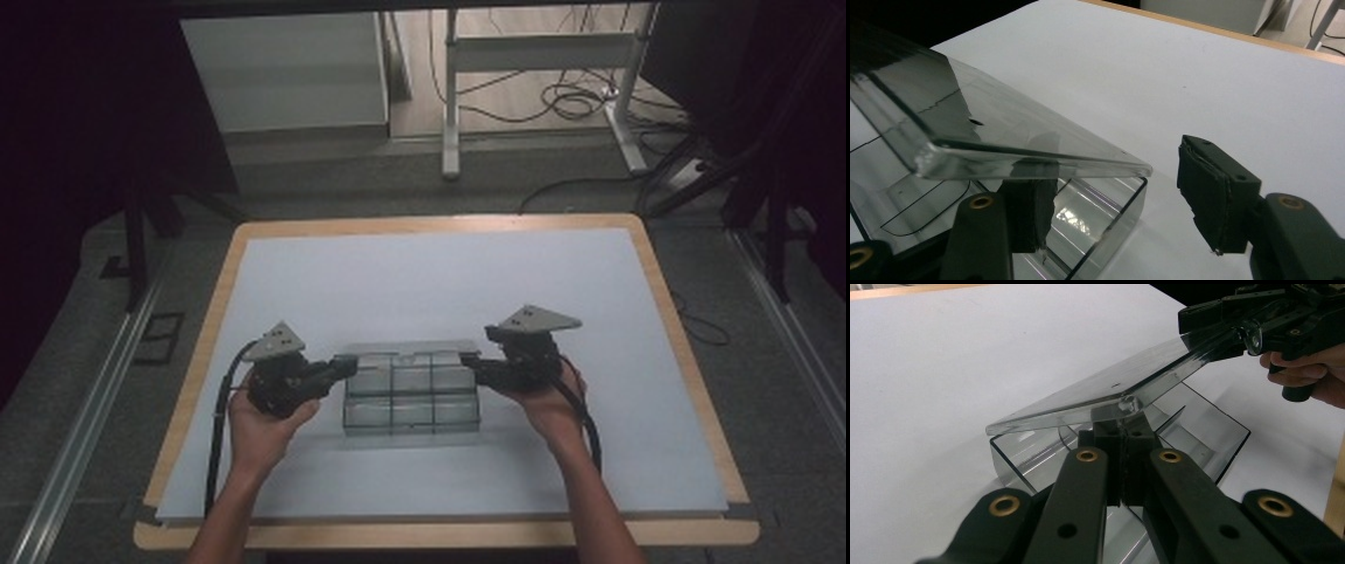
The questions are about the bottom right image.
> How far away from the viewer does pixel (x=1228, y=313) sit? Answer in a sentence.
The distance between the lens and pixel (x=1228, y=313) is 23.6 centimeters.
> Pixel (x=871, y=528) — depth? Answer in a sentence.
From where the picture was taken, pixel (x=871, y=528) is about 15.4 centimeters away.
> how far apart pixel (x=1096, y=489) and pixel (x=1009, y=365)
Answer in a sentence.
Pixel (x=1096, y=489) and pixel (x=1009, y=365) sit about 24.6 centimeters from each other.
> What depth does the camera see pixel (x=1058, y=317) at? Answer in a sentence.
Pixel (x=1058, y=317) is at a depth of 36.5 centimeters.
